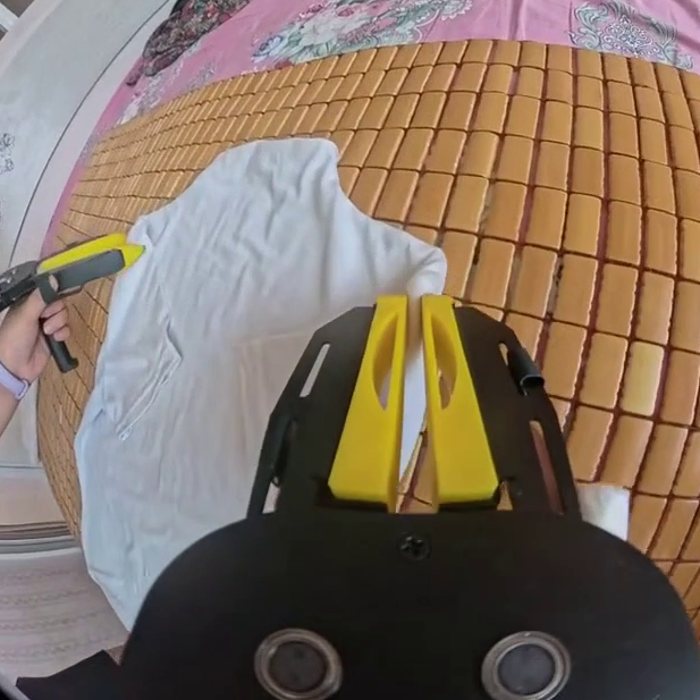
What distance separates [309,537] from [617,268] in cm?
17.6

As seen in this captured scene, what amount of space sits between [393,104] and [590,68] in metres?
0.16

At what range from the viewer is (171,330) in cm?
27.2

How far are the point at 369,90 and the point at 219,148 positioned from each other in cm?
18.2

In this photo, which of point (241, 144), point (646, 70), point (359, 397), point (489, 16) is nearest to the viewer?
point (359, 397)

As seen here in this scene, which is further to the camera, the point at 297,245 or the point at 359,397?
the point at 297,245

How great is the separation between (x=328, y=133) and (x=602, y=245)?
22.3cm

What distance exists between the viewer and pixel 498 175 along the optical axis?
155mm

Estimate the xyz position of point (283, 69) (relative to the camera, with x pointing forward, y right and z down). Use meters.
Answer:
(0.280, -0.097, -0.318)

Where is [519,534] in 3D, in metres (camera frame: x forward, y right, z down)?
(0.046, 0.027, 0.033)

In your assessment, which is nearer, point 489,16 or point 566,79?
point 566,79

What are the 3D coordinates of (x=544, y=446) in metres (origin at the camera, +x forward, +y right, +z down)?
(0.062, 0.043, 0.024)

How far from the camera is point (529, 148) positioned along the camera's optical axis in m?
0.15

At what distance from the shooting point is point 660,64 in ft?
0.30

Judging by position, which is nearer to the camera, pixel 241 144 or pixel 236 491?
pixel 236 491

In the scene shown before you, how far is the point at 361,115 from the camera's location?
0.694 ft

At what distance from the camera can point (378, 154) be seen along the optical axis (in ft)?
0.65

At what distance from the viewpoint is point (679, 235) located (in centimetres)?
10.2

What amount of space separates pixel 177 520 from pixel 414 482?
0.22 m

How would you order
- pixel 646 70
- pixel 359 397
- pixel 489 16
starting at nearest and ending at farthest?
pixel 359 397, pixel 646 70, pixel 489 16

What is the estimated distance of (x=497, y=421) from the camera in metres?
0.07

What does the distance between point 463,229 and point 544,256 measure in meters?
0.05

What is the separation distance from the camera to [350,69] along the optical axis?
22.8 centimetres
